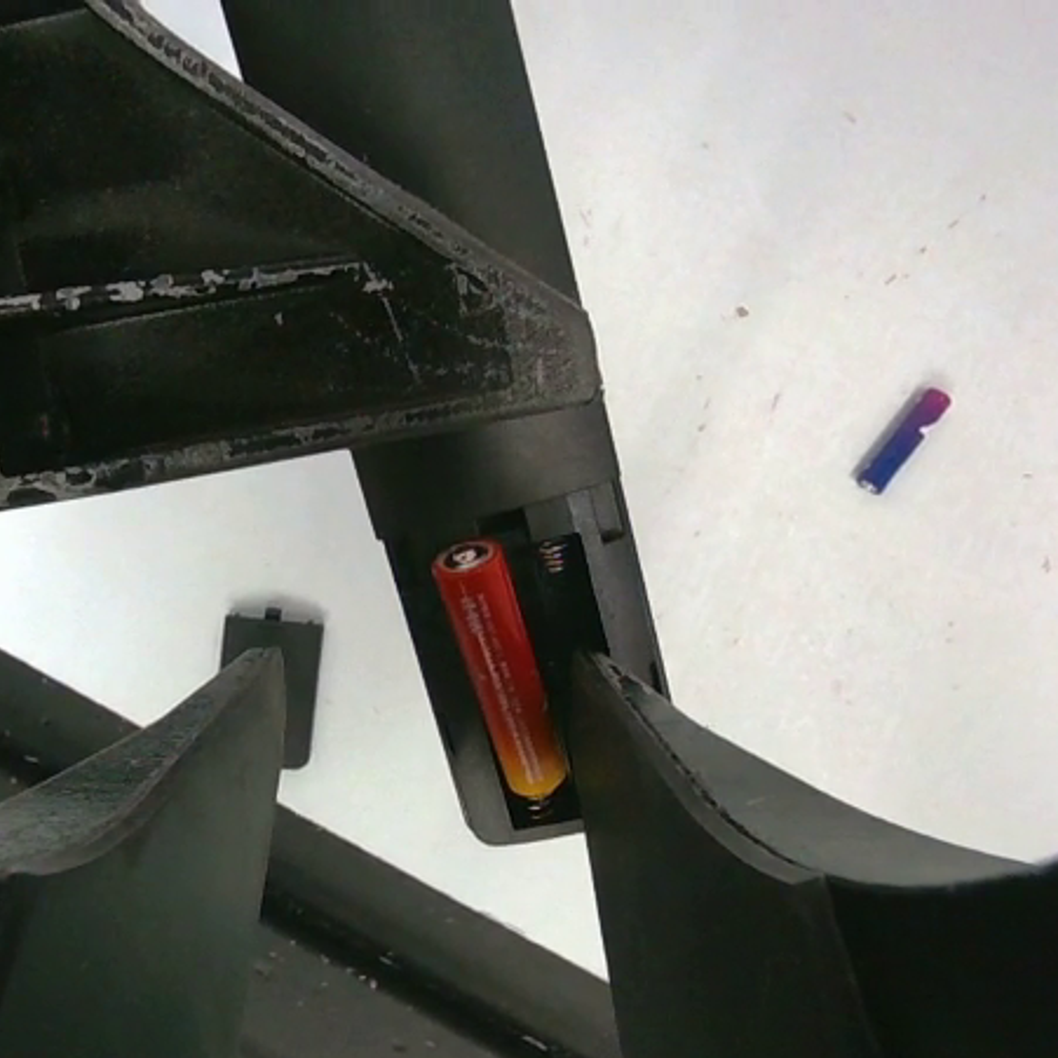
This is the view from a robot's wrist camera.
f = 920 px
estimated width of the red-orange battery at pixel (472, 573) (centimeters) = 1.0
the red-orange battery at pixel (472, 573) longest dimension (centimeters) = 4.2
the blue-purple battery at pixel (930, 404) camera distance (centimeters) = 33.3
